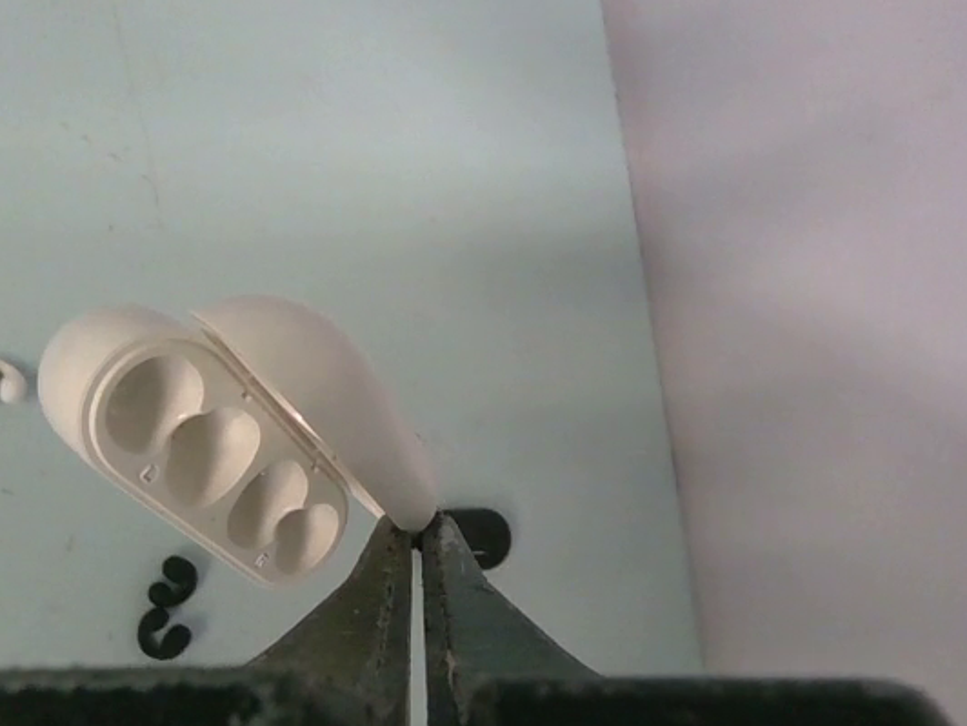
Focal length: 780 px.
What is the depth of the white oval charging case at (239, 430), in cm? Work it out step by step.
Physical size ≈ 4.1 cm
Opposite edges: (174, 524), (320, 315)
Size in the image = √((320 − 174)² + (524 − 315)²) = 255 px
Depth = focal length × physical size ÷ size in the image = 780 × 4.1 ÷ 255 = 12.5 cm
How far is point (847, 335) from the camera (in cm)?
51.6
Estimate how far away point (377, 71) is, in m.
0.506
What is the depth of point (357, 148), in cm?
49.2
